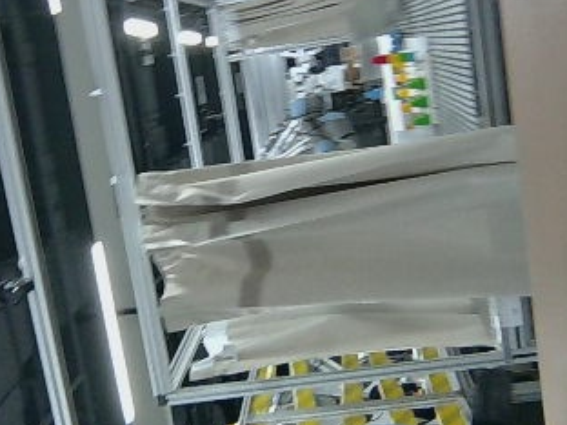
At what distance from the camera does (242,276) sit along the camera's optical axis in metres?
2.191

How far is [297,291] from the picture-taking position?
2.190m

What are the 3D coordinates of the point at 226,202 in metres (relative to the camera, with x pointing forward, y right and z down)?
(2.069, -0.142, -0.025)

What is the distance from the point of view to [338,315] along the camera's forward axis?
2.557 m

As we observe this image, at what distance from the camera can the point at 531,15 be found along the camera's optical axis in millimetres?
1243

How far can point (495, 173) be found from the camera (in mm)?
2030

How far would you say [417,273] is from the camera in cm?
215.8

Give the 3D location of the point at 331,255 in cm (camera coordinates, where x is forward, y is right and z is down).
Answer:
(216.9, 12.3, 10.9)

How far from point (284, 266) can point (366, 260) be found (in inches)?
8.27

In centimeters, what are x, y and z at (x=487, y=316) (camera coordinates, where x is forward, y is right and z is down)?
(250.3, 59.6, 30.5)

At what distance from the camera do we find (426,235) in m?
2.139

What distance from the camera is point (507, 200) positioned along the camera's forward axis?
206.5cm

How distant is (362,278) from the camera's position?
2.173 meters
